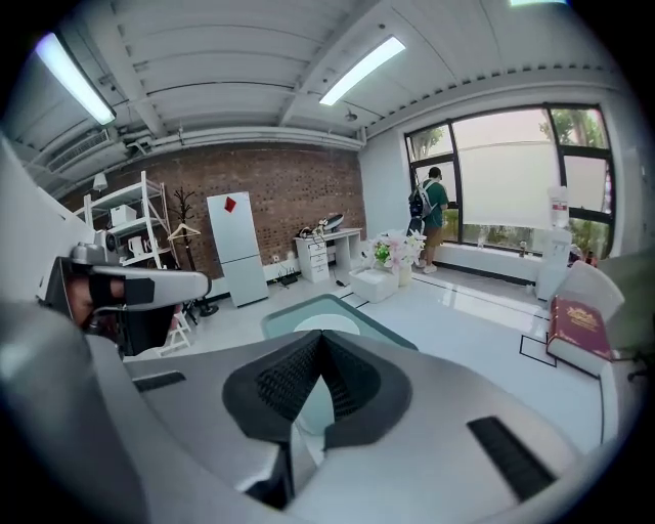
The camera sees the tray near x=290, y=313 at a depth of 0.44 m.
In the real scene, pixel x=424, y=140 and the tray near x=290, y=313 are separated by 3.52 m, point to point.
As far as I can tell, pixel x=410, y=323 is 0.33 m from the camera.
